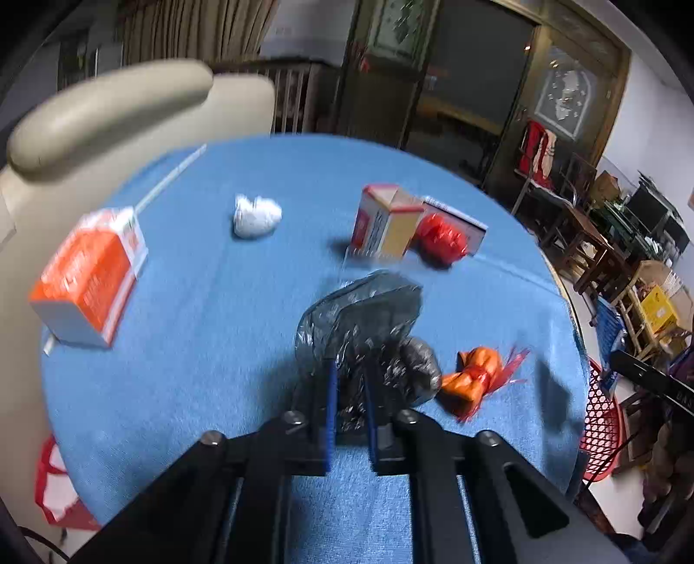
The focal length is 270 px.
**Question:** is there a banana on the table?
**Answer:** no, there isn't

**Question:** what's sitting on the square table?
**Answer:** the table is actually round, and it has boxes, crumpled bags and a white ball on it.

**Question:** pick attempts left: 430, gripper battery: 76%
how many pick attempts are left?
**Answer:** 430 pick attempts

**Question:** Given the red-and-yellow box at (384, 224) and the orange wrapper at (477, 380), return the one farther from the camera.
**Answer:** The red-and-yellow box

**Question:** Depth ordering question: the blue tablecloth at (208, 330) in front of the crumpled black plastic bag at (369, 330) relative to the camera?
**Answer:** Nope

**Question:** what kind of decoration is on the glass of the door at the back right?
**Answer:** it has a pale, frosted-looking design on the glass.

